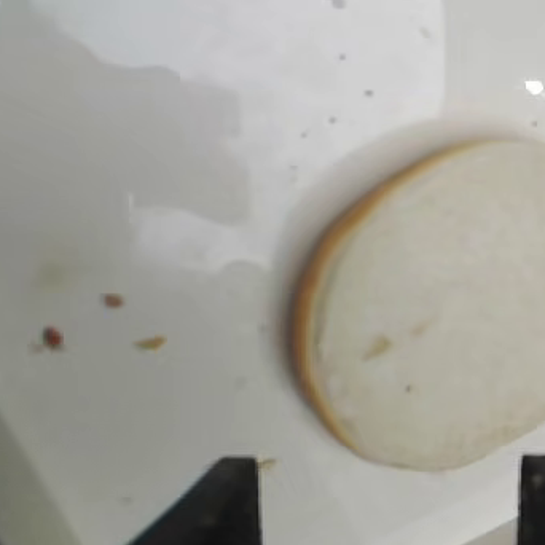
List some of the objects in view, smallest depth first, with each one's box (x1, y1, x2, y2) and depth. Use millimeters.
brown food crumb: [41, 327, 64, 351], 171 mm
brown food crumb: [363, 335, 392, 362], 206 mm

